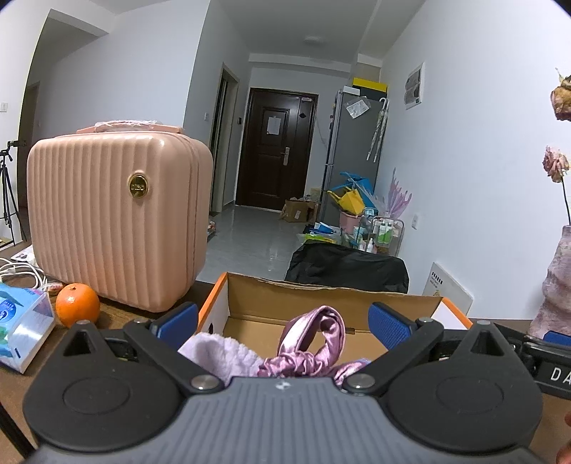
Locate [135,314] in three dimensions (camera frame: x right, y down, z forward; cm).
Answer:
(-20.3, 10.2, 31.3)

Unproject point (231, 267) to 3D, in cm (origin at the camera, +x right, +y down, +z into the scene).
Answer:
(-45.7, 24.5, 225.8)

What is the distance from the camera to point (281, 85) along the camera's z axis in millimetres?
3958

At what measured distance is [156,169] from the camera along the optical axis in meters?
0.252

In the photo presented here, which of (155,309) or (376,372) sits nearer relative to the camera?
(376,372)

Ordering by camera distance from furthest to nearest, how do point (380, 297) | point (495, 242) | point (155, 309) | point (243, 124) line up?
1. point (243, 124)
2. point (495, 242)
3. point (380, 297)
4. point (155, 309)

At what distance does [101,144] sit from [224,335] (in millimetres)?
278

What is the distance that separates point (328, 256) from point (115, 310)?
2.879 ft

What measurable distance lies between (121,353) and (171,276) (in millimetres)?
233

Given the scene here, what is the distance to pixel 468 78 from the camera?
93.4cm

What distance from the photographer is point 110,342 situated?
0.079 m

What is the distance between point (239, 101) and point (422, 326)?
4.307 metres

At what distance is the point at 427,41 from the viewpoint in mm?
1362

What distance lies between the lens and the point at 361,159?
8.625ft

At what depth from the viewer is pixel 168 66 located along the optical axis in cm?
203.5

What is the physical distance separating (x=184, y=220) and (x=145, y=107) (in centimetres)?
259.1

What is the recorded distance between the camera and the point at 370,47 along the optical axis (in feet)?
8.256

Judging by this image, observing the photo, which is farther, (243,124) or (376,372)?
(243,124)

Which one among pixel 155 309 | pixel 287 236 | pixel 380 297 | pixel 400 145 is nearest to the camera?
pixel 155 309

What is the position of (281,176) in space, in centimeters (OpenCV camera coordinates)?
(-5.1, -105.7, 445.8)

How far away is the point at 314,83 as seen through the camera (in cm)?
389.8

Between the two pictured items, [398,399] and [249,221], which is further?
[249,221]

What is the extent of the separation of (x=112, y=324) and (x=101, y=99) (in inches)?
120.68
